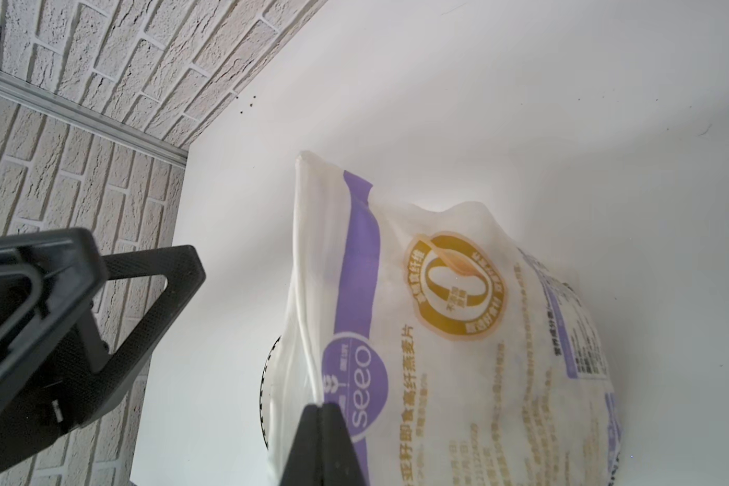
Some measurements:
[request] left shift needed to align gripper with the bag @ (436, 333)? Return a boolean.
[reply] False
[request] Measured only along the gripper's pointing direction, how far away from the fingertips is the bag, in centimeters?
[reply] 4.0 centimetres.
